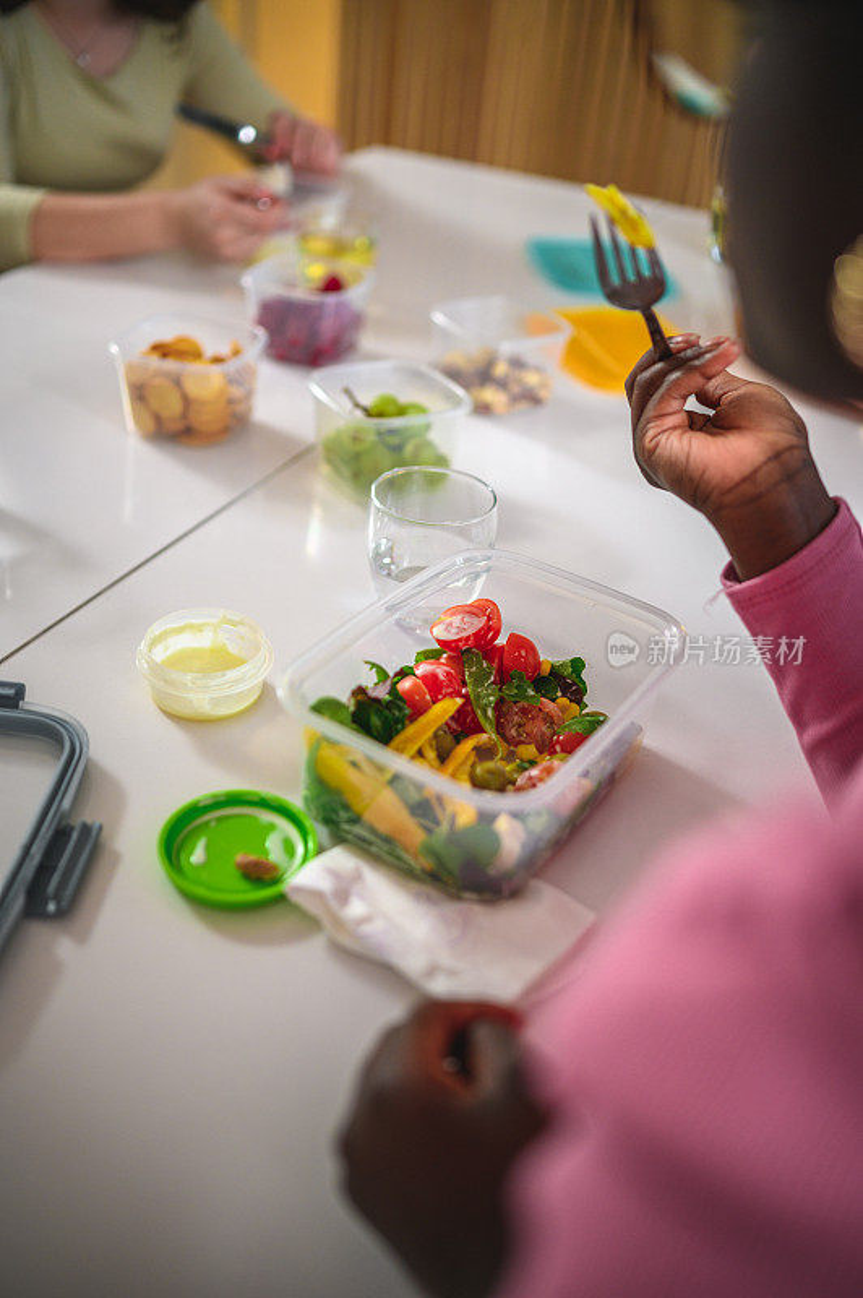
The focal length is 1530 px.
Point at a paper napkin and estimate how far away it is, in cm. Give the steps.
Position in the image: (438, 927)
Edge pixels: (286, 891), (565, 953)
Span in the image = sqrt((565 - 286)^2 + (953 - 891)^2) = 286 px
Real span ≈ 12.1 cm
Depth = focal length * real span / span in the image = 1530 * 12.1 / 286 = 64.7 cm
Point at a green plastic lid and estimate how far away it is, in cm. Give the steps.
Position in the image: (229, 838)
Edge pixels: (161, 859), (315, 833)
Span in the image = sqrt((315 - 161)^2 + (859 - 833)^2) = 156 px
Real span ≈ 7.0 cm
Depth = focal length * real span / span in the image = 1530 * 7.0 / 156 = 68.7 cm
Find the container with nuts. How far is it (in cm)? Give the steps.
Position in the image: (187, 377)
Edge pixels: (120, 380), (255, 373)
Span in the image = sqrt((255 - 120)^2 + (380 - 373)^2) = 135 px
Real span ≈ 8.6 cm
Depth = focal length * real span / span in the image = 1530 * 8.6 / 135 = 97.5 cm
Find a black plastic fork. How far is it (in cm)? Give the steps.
Position in the image: (631, 283)
Edge pixels: (592, 216), (670, 354)
Span in the image = sqrt((670 - 592)^2 + (354 - 216)^2) = 159 px
Real span ≈ 9.4 cm
Depth = focal length * real span / span in the image = 1530 * 9.4 / 159 = 90.5 cm
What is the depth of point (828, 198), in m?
0.527
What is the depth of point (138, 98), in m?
1.394
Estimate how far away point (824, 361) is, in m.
0.551
